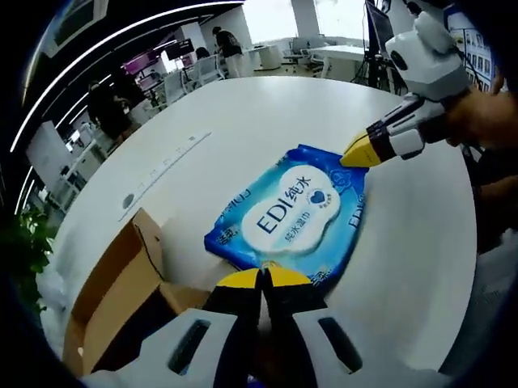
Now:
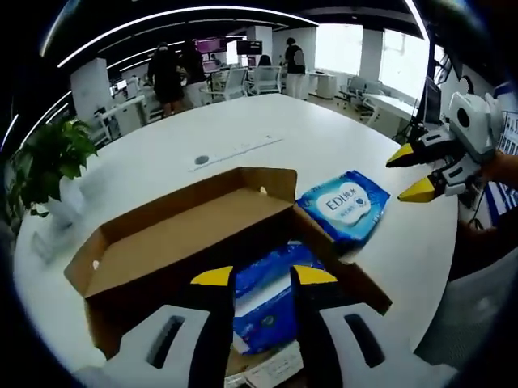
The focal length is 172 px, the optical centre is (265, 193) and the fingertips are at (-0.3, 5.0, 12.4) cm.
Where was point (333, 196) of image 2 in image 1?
[268, 204]
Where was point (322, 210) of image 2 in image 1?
[252, 240]
